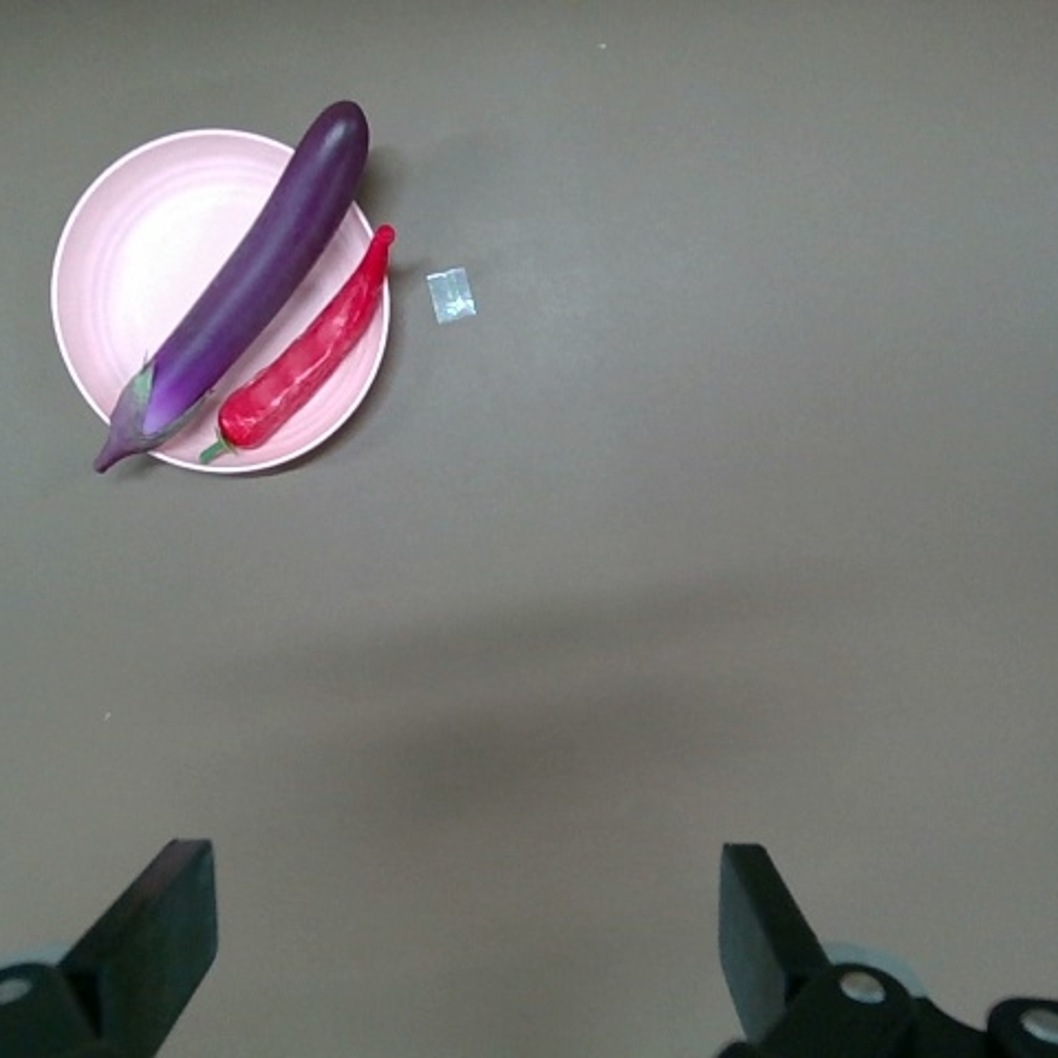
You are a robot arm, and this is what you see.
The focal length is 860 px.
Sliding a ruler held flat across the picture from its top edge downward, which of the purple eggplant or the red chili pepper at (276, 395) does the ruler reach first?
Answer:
the purple eggplant
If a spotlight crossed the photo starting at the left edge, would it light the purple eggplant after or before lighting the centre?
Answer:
before
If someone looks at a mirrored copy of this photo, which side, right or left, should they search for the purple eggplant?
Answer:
right
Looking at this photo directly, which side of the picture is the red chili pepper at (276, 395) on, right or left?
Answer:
left
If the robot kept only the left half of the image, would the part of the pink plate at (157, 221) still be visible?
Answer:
yes
